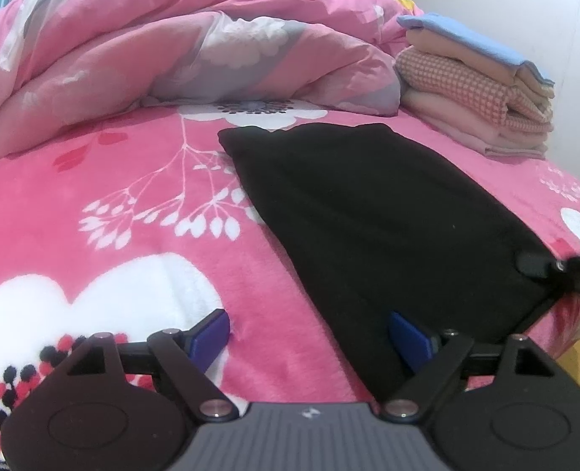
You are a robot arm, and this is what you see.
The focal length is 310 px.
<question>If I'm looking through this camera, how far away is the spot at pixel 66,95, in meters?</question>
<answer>0.323</answer>
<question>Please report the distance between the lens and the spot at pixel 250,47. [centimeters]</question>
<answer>40.6</answer>
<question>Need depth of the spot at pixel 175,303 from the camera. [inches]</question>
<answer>6.2</answer>
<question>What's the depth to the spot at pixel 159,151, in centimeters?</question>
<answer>32.5</answer>
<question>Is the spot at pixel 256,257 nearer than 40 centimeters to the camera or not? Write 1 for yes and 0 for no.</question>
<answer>1</answer>
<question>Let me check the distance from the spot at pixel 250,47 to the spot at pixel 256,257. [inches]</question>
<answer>14.4</answer>
